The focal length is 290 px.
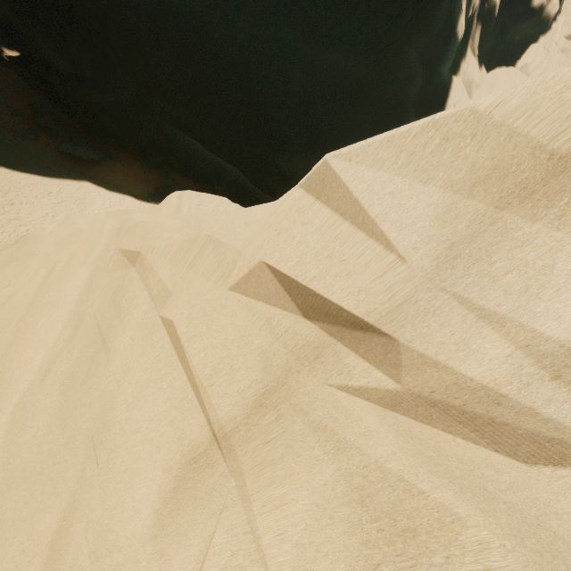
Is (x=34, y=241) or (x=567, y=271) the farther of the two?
(x=34, y=241)

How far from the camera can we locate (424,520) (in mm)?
1386

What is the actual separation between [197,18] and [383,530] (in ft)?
99.7

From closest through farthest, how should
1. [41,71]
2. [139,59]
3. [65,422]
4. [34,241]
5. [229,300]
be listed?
[229,300] → [65,422] → [34,241] → [41,71] → [139,59]

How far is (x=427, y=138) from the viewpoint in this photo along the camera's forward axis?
5.76ft

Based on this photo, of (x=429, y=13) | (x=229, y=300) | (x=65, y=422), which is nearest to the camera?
(x=229, y=300)

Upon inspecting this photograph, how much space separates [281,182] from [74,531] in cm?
3186

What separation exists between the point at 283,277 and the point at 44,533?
4923 millimetres

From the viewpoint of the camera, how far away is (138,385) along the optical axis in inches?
150

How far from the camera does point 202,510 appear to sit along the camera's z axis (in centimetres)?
272

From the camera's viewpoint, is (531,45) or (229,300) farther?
(531,45)

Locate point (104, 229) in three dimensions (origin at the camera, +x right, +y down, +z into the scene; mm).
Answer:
(-4257, -1314, 6727)

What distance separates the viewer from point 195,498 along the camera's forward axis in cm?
282

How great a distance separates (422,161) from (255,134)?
31099 mm

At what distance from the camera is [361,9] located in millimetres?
25016

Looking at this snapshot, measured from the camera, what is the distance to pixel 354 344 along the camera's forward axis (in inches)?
79.4

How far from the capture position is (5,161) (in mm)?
22031

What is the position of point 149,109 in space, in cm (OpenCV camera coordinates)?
(-1238, -1603, 2597)

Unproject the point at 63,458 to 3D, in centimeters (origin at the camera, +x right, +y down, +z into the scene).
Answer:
(-324, 253, 418)

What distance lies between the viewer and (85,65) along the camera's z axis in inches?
909

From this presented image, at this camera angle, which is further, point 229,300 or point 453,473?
point 229,300

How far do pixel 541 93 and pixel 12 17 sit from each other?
104 feet

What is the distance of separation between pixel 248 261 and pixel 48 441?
442cm
